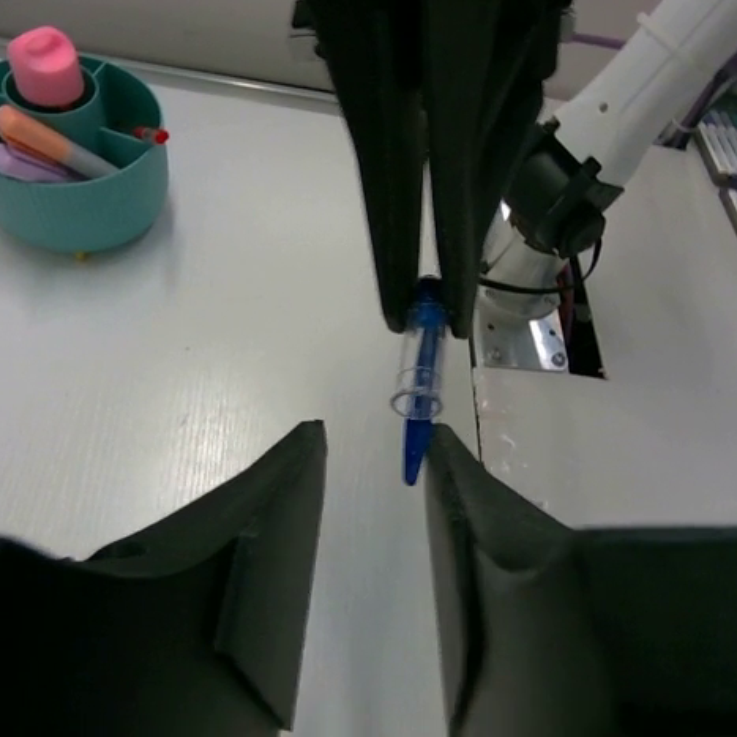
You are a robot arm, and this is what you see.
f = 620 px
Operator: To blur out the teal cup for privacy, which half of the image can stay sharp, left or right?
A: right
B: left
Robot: A: right
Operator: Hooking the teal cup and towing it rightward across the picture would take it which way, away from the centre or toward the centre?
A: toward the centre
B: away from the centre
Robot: A: toward the centre
